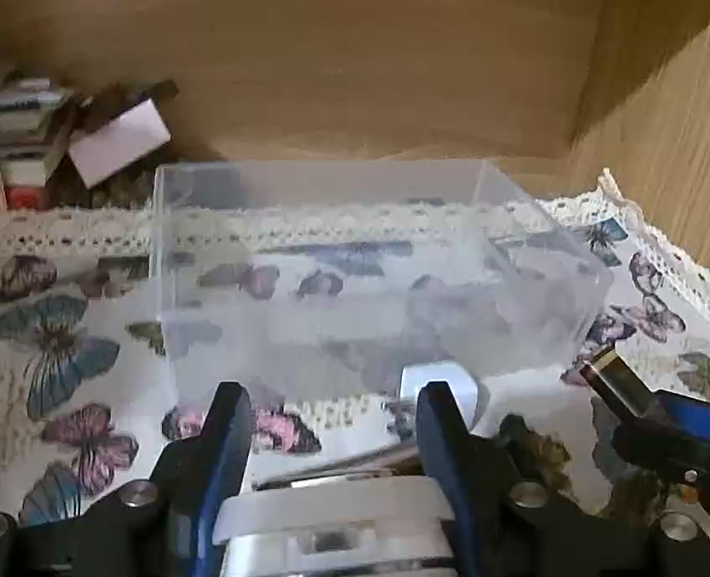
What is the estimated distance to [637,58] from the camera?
1.359 ft

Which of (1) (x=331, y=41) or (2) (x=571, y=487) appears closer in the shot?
(2) (x=571, y=487)

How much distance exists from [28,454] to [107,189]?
0.651ft

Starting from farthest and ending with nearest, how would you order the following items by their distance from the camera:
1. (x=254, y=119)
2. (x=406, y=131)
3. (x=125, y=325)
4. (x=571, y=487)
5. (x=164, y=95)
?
(x=406, y=131)
(x=254, y=119)
(x=164, y=95)
(x=125, y=325)
(x=571, y=487)

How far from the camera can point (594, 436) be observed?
0.898ft

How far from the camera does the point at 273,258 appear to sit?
37.7 centimetres

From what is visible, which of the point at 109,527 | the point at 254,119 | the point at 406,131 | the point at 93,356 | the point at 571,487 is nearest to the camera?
the point at 109,527

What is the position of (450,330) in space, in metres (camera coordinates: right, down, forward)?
(0.050, 0.022, 0.264)

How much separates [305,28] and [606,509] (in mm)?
404

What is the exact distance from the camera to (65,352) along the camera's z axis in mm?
261

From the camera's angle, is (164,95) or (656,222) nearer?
(164,95)

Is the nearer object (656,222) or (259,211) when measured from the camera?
(259,211)

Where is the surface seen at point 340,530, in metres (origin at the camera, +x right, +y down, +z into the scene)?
(-0.002, 0.039, 0.077)

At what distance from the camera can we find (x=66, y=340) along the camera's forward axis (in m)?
0.267

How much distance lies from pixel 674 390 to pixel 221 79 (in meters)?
0.417

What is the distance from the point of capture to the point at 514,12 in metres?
0.426

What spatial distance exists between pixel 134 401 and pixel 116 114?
19.9cm

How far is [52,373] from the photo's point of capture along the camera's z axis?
248mm

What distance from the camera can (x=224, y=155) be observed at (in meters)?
0.428

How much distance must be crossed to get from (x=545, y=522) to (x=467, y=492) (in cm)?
1.5

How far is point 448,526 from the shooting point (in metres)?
0.082

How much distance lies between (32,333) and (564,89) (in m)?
0.534

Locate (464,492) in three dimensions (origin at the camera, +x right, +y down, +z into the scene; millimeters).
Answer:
(19, 35, 83)
